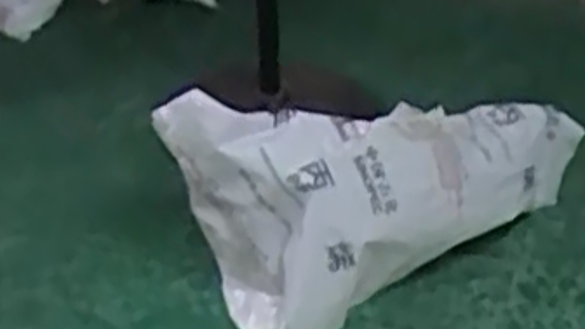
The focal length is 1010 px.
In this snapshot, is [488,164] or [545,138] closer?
[488,164]

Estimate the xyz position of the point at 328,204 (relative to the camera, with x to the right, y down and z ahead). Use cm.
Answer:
(5.5, 6.1, 154.9)

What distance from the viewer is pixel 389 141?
1.684 meters

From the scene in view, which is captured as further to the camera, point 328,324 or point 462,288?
point 462,288

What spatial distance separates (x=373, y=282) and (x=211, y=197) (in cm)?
29.9

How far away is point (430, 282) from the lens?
1.794 meters

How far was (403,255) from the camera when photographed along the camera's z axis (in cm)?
159.0

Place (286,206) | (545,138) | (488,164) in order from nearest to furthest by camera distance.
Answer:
(286,206)
(488,164)
(545,138)

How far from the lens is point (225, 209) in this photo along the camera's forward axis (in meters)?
1.651

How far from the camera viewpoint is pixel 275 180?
1552mm

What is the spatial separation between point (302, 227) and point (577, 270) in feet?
1.873

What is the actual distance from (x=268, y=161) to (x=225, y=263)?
255mm

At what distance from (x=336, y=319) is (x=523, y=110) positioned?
65.5cm

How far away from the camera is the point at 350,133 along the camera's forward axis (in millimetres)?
1635

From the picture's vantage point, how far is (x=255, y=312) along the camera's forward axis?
1.663 m

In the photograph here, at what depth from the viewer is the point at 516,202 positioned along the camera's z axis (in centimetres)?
186.5

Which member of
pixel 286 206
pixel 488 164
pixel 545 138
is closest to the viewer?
pixel 286 206

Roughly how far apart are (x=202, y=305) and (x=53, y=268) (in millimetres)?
401

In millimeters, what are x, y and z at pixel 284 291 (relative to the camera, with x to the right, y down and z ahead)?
(-12, 204, 1624)

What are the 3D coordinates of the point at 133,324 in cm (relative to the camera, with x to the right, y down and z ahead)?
(-27.9, 28.1, 179.4)

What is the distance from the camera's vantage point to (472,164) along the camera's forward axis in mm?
1814

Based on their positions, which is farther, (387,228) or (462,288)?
(462,288)

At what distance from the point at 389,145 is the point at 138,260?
567 millimetres
